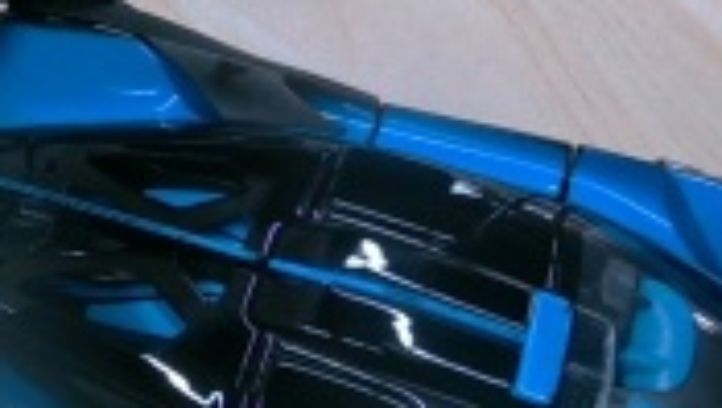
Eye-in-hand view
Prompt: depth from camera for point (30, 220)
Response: That's 100 mm.

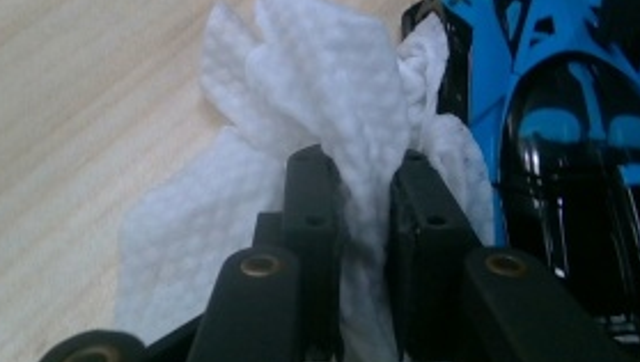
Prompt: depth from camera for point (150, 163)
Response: That's 111 mm.

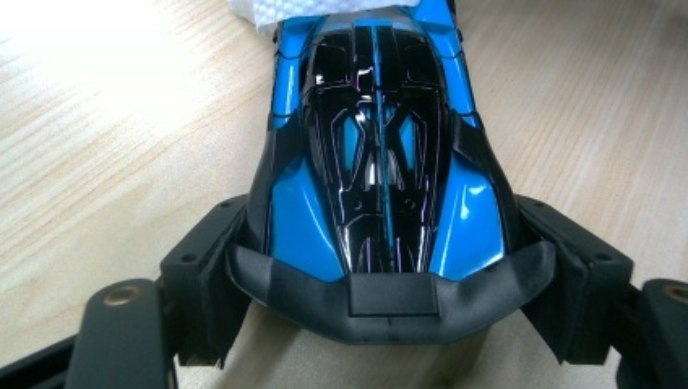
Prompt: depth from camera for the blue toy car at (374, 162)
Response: That's 79 mm.

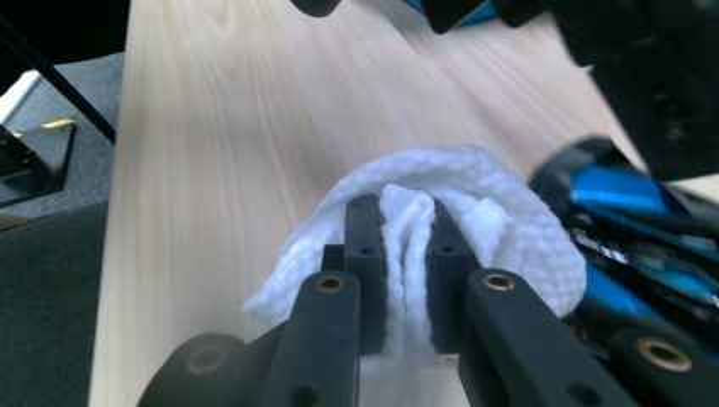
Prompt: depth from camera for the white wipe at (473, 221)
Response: That's 84 mm.

